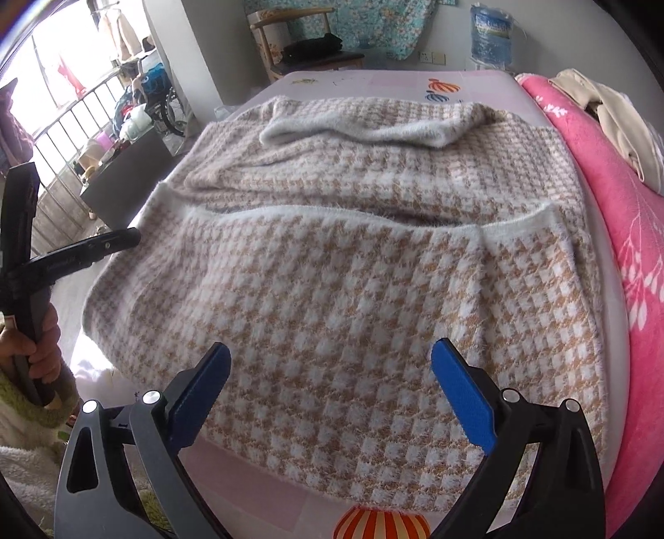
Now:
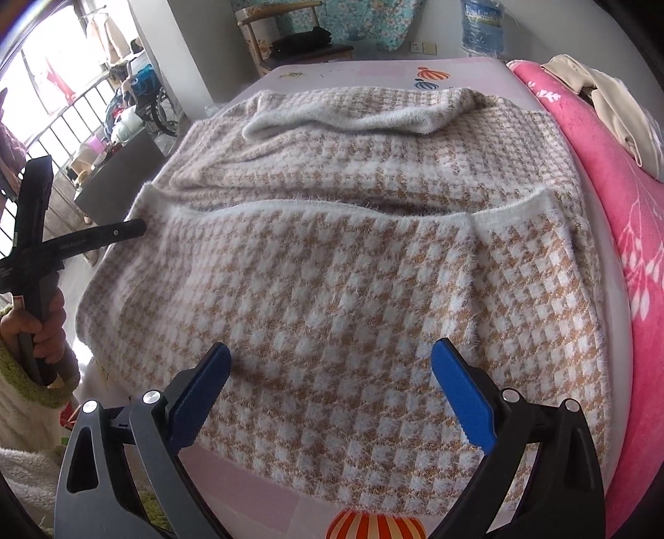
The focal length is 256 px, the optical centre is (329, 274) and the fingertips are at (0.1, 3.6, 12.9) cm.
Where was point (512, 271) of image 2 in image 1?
[517, 281]
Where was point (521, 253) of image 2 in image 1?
[526, 264]
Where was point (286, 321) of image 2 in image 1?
[306, 322]
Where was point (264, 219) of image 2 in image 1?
[285, 223]
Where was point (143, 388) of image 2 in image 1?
[154, 384]
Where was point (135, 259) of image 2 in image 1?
[147, 257]
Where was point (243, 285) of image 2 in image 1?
[264, 287]
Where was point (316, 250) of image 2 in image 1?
[335, 255]
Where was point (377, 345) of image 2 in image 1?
[392, 347]
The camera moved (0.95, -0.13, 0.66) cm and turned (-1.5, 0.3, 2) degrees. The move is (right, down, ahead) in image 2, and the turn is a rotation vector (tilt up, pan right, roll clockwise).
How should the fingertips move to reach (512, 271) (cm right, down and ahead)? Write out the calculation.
In image 1: (517, 281)
Lens distortion: too large to triangulate
Depth by eye: about 11.8 cm
Right of the camera: about 10.4 cm
Down from the camera: about -0.2 cm
From the fingertips = (right, down, depth) - fingertips = (10.4, -0.2, 11.8) - (0.1, 3.6, 12.9) = (10.3, -3.8, -1.1) cm
Would closing now pinch that exact spot? no
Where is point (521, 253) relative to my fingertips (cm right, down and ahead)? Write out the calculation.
In image 1: (526, 264)
Lens distortion: too large to triangulate
Depth by eye: about 11.9 cm
Right of the camera: about 11.3 cm
Down from the camera: about -1.3 cm
From the fingertips = (right, down, depth) - fingertips = (11.3, -1.3, 11.9) - (0.1, 3.6, 12.9) = (11.2, -4.9, -1.0) cm
Would closing now pinch that exact spot? no
